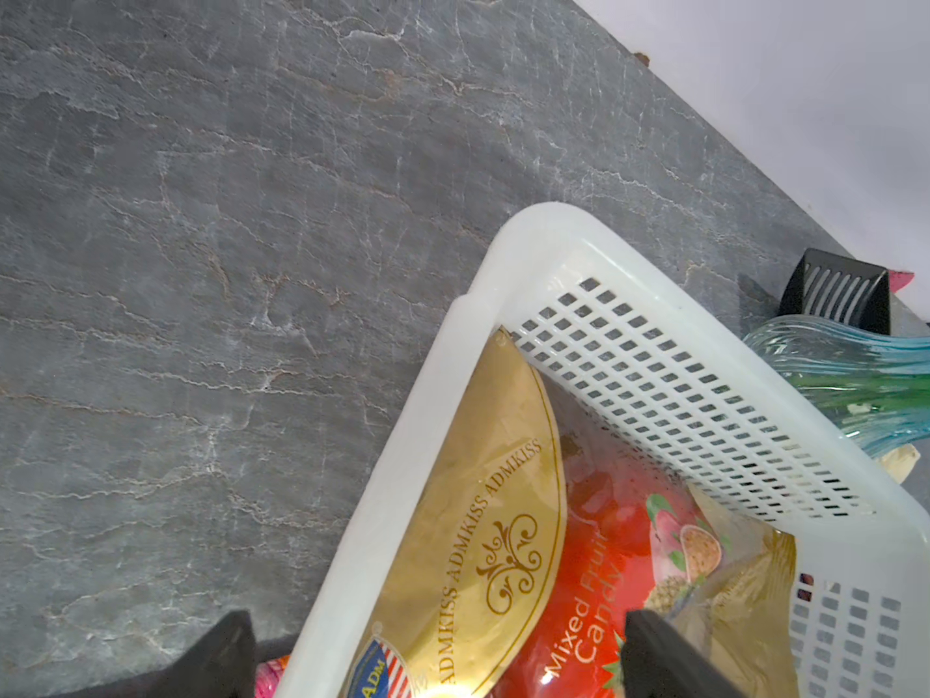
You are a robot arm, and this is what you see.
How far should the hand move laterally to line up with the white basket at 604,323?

9 cm right

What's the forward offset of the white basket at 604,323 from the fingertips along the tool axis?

around 15 cm

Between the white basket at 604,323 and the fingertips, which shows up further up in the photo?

the white basket at 604,323

